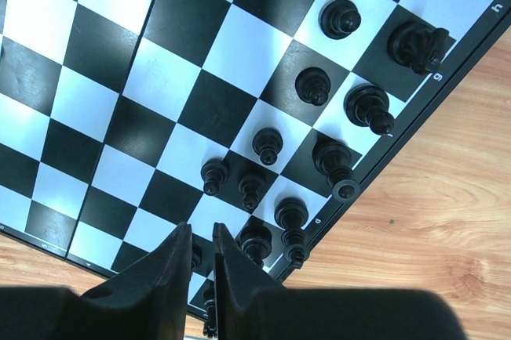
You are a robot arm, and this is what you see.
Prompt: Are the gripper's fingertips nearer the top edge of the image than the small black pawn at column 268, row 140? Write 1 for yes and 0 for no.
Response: 0.

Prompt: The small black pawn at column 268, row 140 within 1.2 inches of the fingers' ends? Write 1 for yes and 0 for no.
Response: 0

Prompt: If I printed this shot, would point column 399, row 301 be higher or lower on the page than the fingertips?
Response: Lower.

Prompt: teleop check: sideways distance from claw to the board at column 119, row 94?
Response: 1.7 inches to the left.

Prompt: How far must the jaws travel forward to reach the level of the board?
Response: About 2.7 inches.

